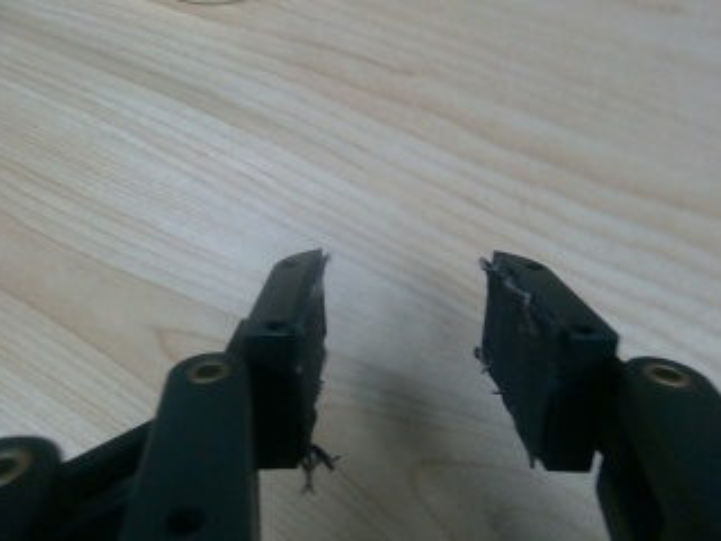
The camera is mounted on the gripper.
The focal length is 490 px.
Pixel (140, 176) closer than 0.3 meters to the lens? yes
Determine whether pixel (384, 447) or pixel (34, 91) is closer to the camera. Depth-wise, of pixel (384, 447) and pixel (34, 91), the nearer is pixel (384, 447).
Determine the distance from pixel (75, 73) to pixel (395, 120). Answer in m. From pixel (75, 73) to pixel (395, 120) it is 0.122 meters.
